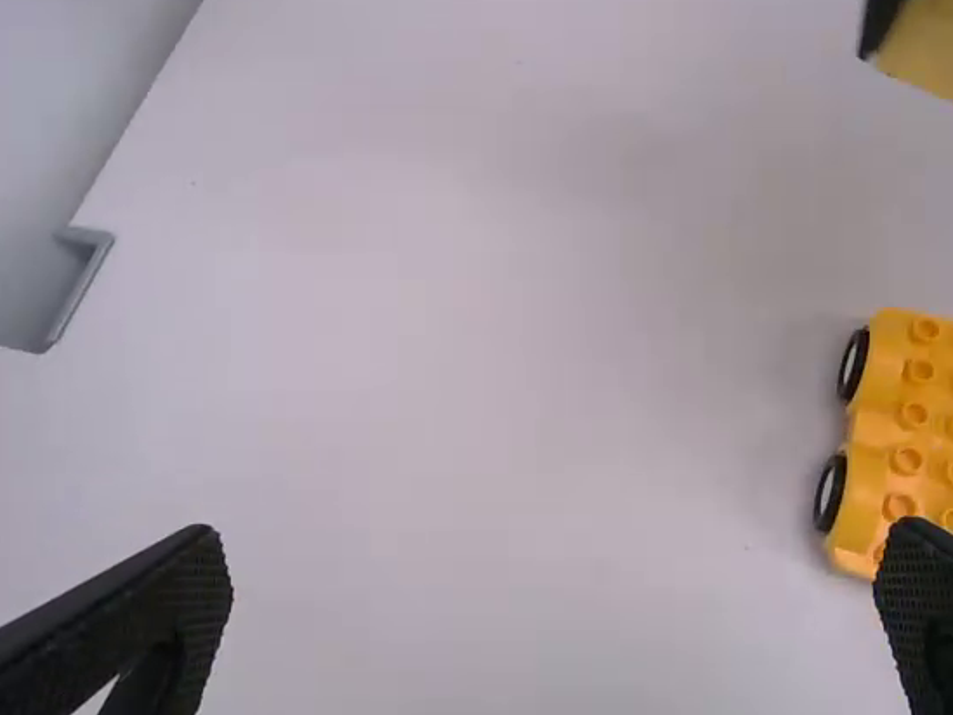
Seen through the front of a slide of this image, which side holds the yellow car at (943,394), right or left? Right
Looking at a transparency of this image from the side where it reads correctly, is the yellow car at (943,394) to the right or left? Right
